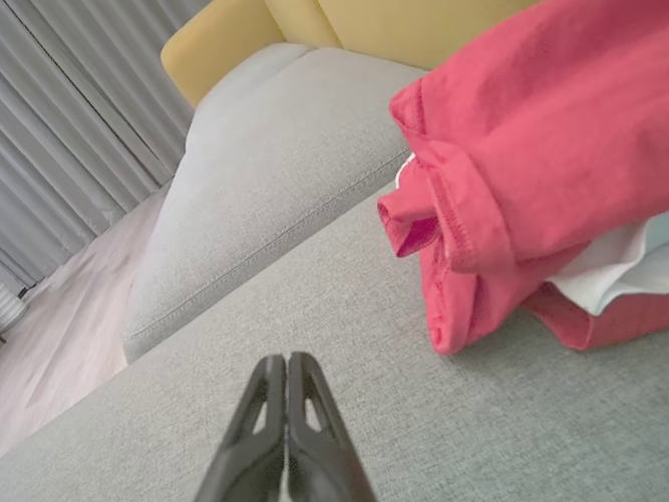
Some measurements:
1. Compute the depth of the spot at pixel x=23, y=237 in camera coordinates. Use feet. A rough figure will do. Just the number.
12
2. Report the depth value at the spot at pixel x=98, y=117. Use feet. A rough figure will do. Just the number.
11
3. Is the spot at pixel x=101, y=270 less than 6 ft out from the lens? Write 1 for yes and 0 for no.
0
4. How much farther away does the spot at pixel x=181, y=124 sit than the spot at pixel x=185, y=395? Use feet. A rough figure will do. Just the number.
11
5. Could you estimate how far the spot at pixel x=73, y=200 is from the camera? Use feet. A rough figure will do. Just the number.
12
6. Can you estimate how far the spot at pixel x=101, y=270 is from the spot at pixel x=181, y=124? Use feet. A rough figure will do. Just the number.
4
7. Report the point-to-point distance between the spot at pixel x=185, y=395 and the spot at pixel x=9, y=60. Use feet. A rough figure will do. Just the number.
12
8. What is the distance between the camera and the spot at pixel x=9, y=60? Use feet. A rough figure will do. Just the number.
10
